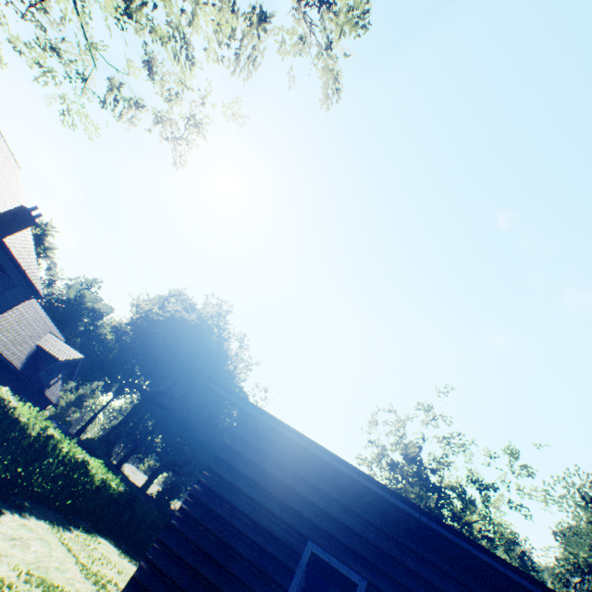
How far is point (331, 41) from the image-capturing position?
7363 millimetres

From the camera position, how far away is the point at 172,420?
5303 cm

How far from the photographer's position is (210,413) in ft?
167

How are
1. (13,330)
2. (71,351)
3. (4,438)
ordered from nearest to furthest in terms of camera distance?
(4,438), (13,330), (71,351)

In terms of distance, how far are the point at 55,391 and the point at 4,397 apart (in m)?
18.4

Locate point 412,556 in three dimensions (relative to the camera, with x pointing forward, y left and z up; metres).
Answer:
(4.89, -1.92, -4.30)

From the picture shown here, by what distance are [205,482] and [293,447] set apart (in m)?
1.63

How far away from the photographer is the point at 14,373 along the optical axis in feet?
65.8

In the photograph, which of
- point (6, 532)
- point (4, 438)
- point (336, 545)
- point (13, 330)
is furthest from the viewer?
point (13, 330)

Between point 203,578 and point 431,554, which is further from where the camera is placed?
point 431,554

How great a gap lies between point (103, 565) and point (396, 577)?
1438 cm

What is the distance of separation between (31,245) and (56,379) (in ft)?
37.2

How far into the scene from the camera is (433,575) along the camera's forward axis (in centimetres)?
476

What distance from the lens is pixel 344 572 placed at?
4.63 metres

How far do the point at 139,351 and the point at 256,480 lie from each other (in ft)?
173

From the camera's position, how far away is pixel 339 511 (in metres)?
5.17

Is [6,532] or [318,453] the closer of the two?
[318,453]

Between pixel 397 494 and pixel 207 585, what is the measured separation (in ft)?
10.1

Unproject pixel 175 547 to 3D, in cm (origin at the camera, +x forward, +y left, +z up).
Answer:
(455, 186, -386)

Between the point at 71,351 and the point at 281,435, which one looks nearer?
the point at 281,435

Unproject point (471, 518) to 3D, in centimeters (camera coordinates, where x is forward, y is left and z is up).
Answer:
(3014, -1785, -2265)

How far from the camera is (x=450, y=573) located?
4809 mm

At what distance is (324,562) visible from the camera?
9570 mm
